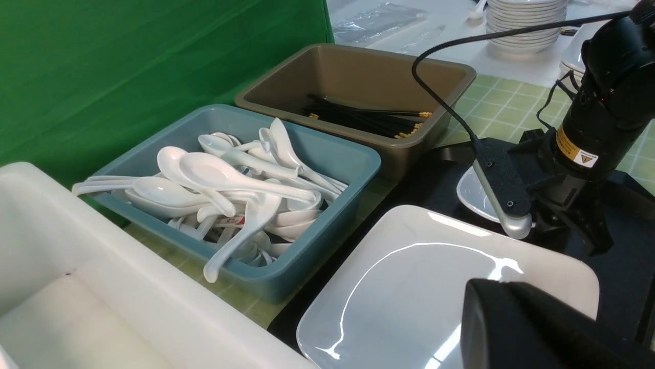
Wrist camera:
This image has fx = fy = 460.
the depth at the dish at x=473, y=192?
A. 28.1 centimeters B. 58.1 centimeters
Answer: B.
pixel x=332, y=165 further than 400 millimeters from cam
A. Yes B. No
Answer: A.
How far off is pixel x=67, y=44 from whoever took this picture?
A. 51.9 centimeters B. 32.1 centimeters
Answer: A.
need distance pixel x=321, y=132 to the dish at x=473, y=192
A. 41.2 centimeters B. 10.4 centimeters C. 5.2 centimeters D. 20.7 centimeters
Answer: D.
